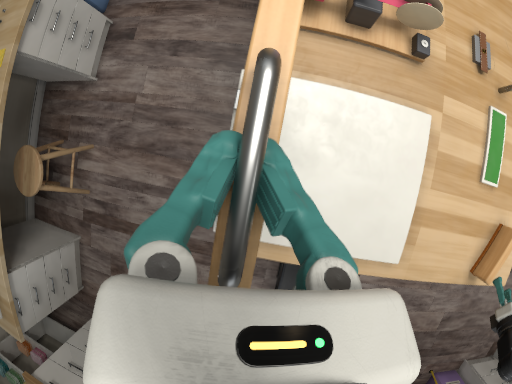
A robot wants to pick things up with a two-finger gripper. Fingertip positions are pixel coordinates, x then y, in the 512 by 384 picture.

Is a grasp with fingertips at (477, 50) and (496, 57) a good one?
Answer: No

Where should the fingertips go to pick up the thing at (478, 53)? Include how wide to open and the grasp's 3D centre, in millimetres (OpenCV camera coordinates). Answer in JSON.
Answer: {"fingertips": [[468, 46], [491, 56]], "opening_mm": 87, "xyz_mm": [582, -365, 444]}

